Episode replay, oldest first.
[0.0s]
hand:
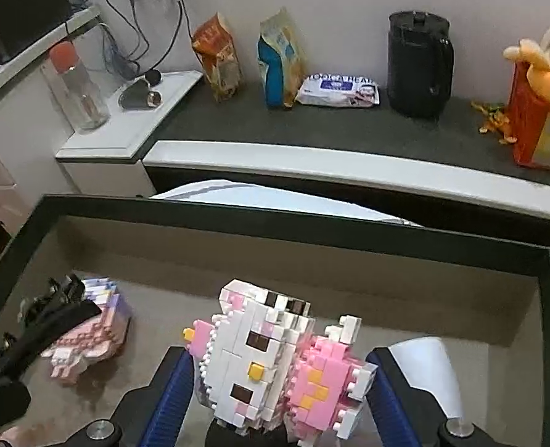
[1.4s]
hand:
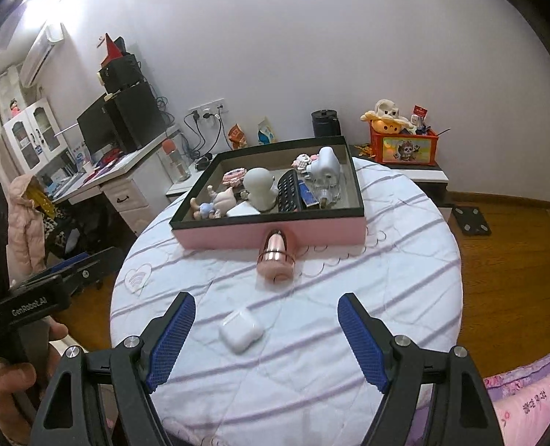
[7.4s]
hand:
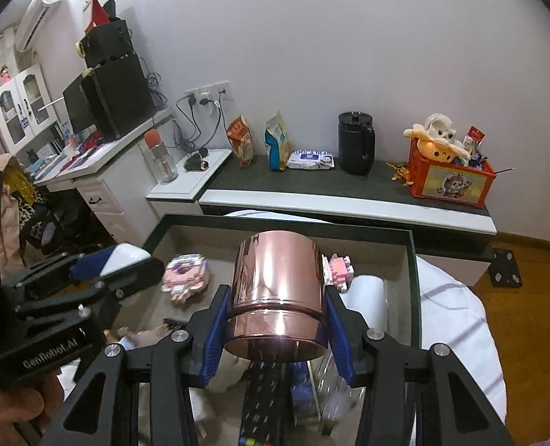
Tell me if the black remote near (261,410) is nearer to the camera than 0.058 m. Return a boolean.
false
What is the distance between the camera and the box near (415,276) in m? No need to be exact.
0.16 m
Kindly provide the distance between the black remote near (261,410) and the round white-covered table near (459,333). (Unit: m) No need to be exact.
0.20 m
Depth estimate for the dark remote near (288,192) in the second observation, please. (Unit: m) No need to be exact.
0.36 m
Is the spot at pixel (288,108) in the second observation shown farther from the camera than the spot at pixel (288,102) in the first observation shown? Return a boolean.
true
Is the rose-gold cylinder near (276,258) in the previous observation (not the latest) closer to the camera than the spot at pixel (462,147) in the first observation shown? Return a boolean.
true
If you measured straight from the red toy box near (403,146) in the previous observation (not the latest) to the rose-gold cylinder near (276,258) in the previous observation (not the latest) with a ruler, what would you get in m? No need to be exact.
0.97 m
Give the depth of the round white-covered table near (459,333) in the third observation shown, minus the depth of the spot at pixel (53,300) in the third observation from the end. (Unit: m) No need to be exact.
0.02 m
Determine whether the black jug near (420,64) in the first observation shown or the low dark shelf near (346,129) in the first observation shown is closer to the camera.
the black jug
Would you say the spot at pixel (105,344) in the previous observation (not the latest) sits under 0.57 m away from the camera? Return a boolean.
false
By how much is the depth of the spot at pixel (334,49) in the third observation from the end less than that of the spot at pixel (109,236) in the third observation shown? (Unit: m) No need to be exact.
0.62 m
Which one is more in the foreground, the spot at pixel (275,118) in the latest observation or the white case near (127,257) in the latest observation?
the white case near (127,257) in the latest observation
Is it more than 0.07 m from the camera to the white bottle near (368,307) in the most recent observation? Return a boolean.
true
